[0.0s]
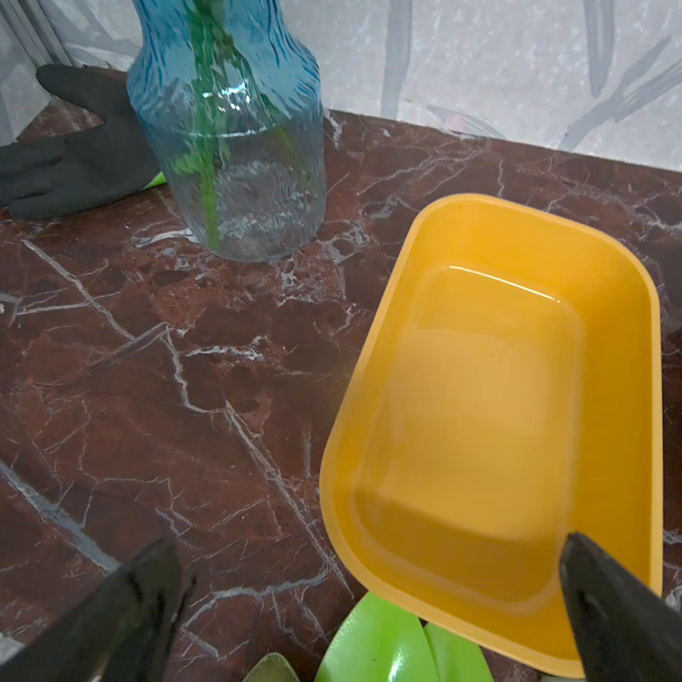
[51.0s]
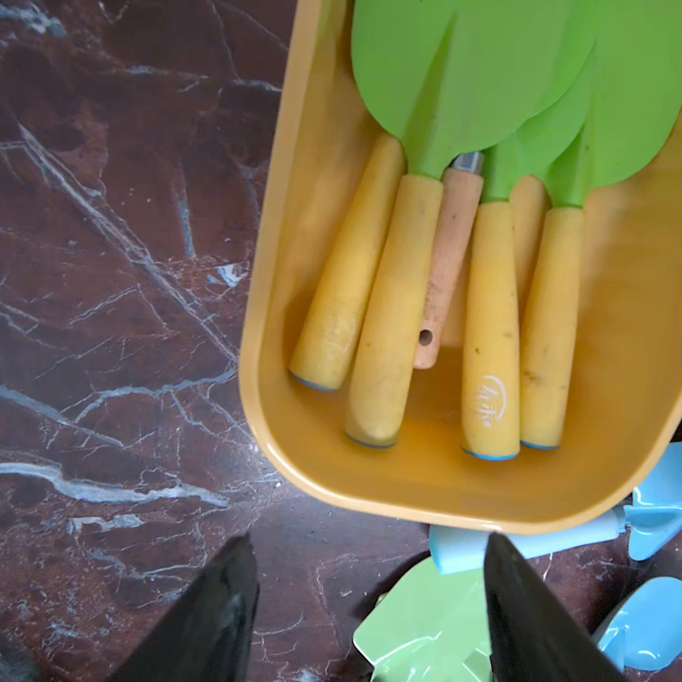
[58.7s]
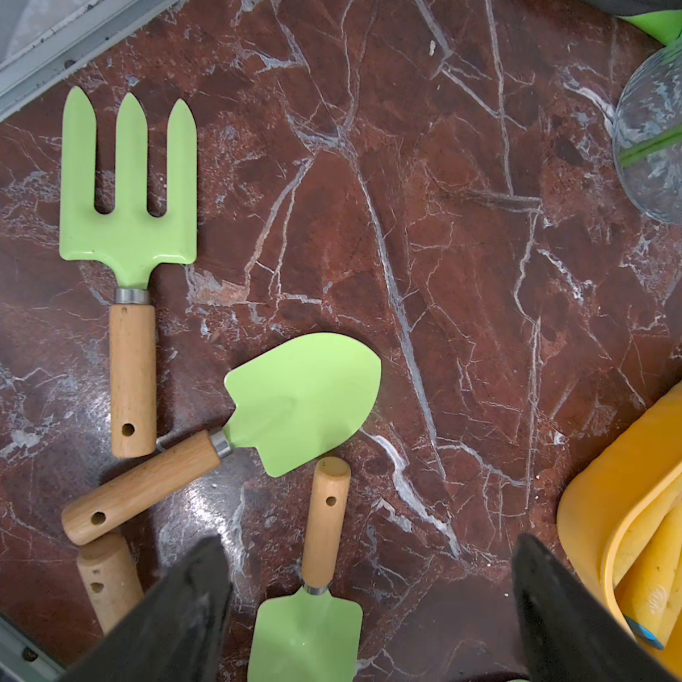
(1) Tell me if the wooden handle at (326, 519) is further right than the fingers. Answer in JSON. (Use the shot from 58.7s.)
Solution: {"result": false}
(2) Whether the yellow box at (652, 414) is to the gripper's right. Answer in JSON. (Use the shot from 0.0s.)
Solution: {"result": true}
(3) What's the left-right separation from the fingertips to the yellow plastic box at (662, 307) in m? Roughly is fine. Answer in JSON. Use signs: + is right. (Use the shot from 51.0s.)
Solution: {"right_m": 0.12}
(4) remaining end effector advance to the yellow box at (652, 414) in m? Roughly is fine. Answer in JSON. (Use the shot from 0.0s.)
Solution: {"result_m": 0.11}
